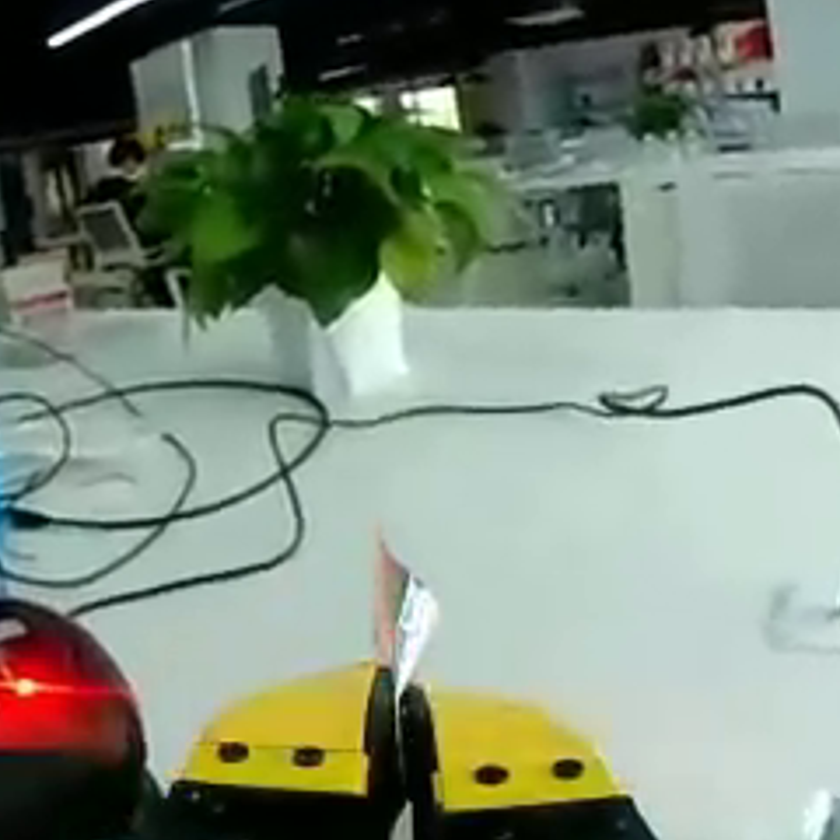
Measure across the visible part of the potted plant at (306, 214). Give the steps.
Physical size: about 24.8 cm
Endpoints: (201, 151), (426, 286)
Apparent size = sqrt((426 - 201)^2 + (286 - 151)^2) = 262 px
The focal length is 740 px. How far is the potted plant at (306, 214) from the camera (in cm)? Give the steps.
Distance = focal length * physical size / apparent size = 740 * 24.8 / 262 = 70.0 cm
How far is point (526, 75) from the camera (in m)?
5.30
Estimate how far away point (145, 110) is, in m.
5.20
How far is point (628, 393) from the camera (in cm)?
65.5
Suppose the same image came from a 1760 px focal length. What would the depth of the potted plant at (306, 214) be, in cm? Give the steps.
Distance = focal length * physical size / apparent size = 1760 * 24.8 / 262 = 166.6 cm
